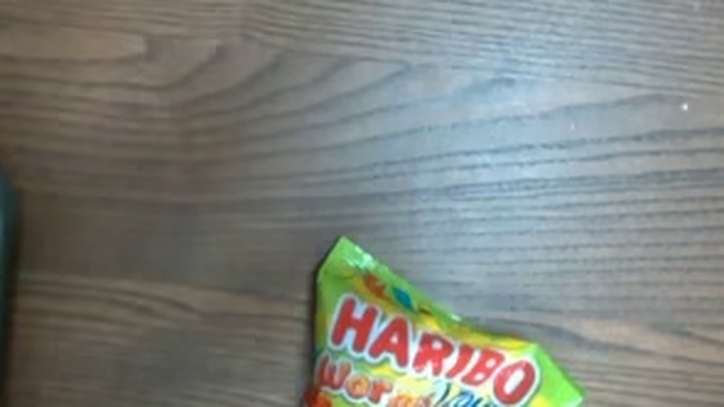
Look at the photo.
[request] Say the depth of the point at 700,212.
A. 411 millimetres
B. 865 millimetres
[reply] A.
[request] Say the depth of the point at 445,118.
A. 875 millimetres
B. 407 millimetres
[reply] B.
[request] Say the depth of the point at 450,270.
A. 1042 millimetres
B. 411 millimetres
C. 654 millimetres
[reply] B.
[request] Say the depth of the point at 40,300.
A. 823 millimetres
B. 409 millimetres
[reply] B.
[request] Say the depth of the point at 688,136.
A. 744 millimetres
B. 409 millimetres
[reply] B.
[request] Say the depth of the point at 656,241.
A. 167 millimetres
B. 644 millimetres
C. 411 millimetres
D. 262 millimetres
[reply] C.
